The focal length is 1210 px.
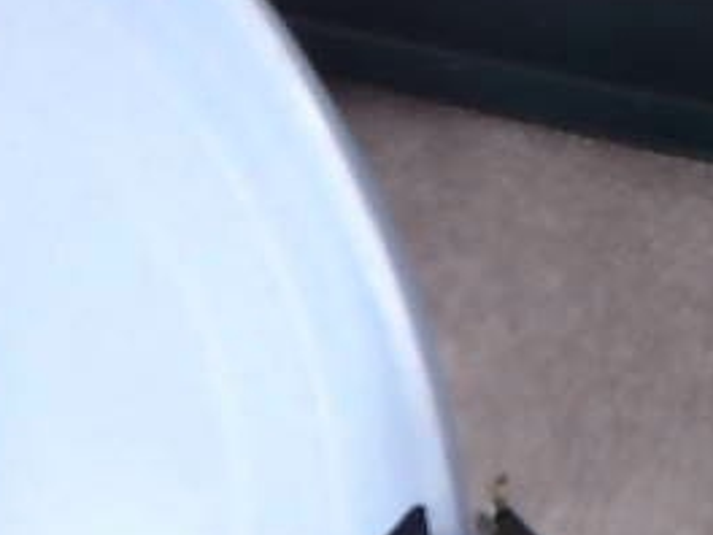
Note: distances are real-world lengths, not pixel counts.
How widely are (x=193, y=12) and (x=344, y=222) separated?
0.035m

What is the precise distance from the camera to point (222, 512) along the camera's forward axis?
0.527 ft

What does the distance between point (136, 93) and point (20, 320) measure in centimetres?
3.9

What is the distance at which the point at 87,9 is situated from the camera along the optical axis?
5.79 inches

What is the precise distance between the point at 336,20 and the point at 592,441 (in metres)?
0.131

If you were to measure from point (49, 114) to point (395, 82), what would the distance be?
6.73 inches

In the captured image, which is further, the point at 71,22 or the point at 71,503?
the point at 71,503

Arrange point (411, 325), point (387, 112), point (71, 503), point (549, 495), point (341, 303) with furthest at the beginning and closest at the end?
1. point (387, 112)
2. point (549, 495)
3. point (71, 503)
4. point (341, 303)
5. point (411, 325)

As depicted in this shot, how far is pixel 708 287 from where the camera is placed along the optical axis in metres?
0.279

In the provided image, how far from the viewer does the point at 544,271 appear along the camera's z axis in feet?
0.970

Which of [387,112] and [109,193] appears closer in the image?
[109,193]

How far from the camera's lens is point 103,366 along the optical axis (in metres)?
0.163

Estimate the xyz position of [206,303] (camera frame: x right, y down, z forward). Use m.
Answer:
(-0.019, 0.005, 0.153)

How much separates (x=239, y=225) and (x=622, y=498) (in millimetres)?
164

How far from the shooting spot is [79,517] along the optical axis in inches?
6.77

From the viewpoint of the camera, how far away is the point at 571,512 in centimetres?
28.4

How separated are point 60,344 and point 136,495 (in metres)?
0.023

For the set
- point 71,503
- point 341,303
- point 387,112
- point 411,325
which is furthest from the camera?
point 387,112

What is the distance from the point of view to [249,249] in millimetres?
147

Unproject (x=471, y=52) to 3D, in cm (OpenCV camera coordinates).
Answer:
(2.9, -5.5, 31.0)

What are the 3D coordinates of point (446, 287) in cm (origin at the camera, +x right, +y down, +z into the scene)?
(2.3, 0.5, 30.6)

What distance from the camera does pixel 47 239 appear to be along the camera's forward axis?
0.162 meters
